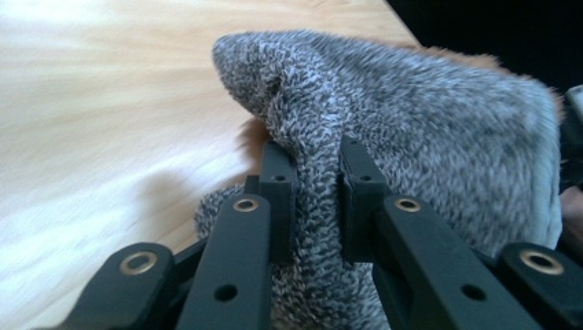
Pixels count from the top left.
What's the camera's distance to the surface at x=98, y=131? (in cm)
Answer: 16.1
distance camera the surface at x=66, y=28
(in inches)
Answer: 7.1
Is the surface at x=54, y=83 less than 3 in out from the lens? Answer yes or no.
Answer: No.
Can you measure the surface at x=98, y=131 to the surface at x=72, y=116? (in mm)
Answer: 15
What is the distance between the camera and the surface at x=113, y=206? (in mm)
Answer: 148
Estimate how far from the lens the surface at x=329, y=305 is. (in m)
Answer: 0.088
